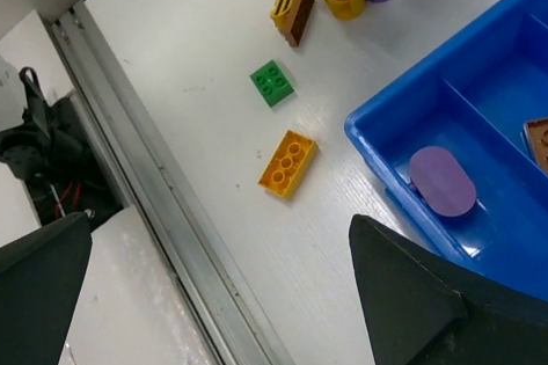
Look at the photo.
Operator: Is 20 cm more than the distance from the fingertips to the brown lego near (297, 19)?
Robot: no
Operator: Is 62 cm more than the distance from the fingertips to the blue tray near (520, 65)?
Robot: yes
